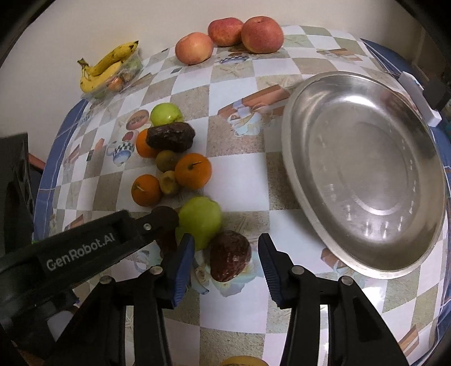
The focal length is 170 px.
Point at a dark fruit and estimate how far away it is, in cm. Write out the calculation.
Position in the image: (230, 250)
Edges: (210, 256), (251, 256)
Apparent size = 251 - 210 = 41 px
Actual size ~ 3.3 cm
Distance = focal length * actual size / apparent size = 170 * 3.3 / 41 = 13.7 cm
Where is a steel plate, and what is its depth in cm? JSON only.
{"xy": [364, 167], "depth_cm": 13.9}
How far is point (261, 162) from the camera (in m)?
0.170
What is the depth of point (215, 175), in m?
0.179
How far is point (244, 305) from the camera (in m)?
0.135
